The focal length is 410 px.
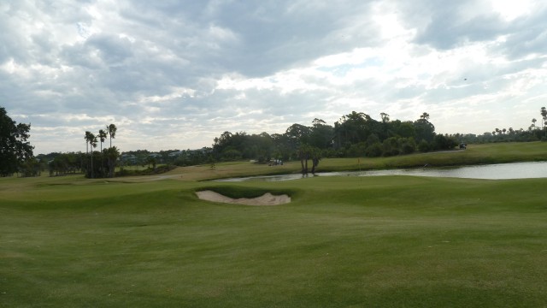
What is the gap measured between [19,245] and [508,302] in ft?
61.9

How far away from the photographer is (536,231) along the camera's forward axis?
42.5 ft

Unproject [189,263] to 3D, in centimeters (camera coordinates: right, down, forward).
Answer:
(-287, 375, 1383)

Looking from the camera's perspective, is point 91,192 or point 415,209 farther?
point 91,192

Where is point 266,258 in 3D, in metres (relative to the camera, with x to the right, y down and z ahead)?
(-0.23, 3.37, 13.05)

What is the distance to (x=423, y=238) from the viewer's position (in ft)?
42.7

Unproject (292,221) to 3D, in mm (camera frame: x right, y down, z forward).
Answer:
(1014, 3539, 21375)

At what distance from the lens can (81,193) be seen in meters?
46.1

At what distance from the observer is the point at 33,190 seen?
5725 centimetres

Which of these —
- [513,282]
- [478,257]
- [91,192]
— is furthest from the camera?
[91,192]

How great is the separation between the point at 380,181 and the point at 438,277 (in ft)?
109

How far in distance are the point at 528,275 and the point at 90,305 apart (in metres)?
10.1

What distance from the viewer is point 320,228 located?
17.3 metres

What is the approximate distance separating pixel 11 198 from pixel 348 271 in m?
42.3

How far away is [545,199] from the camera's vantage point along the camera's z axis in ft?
73.8

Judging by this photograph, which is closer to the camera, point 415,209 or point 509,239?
point 509,239

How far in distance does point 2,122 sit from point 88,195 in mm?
29723

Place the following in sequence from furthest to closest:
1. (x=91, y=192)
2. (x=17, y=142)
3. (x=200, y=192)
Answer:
(x=17, y=142) → (x=91, y=192) → (x=200, y=192)

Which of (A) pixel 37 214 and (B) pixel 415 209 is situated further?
(A) pixel 37 214

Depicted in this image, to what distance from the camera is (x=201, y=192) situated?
38562mm

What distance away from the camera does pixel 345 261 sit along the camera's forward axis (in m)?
11.3

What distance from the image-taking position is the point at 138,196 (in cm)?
3688

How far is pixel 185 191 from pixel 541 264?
107 ft
